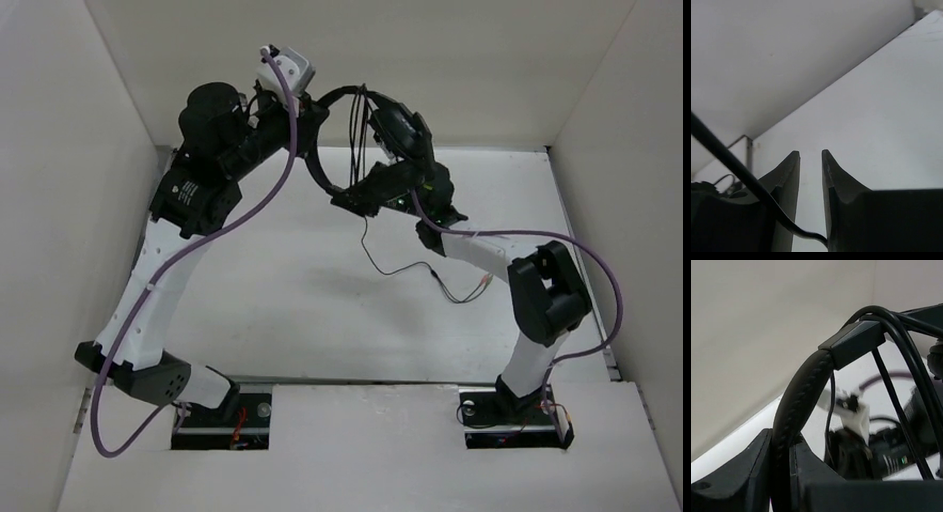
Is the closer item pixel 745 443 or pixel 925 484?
pixel 925 484

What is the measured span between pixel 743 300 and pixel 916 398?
436 millimetres

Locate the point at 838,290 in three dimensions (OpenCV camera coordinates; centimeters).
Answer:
(5.9, -27.2, 80.2)

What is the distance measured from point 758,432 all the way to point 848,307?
0.475 metres

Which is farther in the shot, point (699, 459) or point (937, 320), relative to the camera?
point (699, 459)

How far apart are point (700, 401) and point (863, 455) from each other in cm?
46.2

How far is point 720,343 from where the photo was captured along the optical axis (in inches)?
23.64

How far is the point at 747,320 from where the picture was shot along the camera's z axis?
622 mm

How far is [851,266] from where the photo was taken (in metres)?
0.795

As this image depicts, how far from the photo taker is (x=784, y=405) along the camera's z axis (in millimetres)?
117

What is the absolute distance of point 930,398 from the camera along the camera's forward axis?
0.118 metres

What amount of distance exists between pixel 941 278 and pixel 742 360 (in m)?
0.572

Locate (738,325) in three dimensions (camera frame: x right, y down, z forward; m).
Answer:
(-0.177, -0.135, 0.612)

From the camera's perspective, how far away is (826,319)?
0.829 meters

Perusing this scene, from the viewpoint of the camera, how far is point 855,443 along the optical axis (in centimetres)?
33.1

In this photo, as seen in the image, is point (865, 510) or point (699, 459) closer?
point (865, 510)

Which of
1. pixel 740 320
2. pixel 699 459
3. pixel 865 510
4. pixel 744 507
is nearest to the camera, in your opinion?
pixel 865 510

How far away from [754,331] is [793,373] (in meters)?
0.223

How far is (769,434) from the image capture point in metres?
0.134

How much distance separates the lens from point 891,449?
0.345 metres

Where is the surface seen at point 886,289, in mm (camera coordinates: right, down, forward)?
(224, -309, 917)

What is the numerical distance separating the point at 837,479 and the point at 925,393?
0.196 ft

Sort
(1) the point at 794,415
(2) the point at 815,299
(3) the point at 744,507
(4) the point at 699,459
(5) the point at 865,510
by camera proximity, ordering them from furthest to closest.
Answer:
1. (2) the point at 815,299
2. (4) the point at 699,459
3. (1) the point at 794,415
4. (3) the point at 744,507
5. (5) the point at 865,510
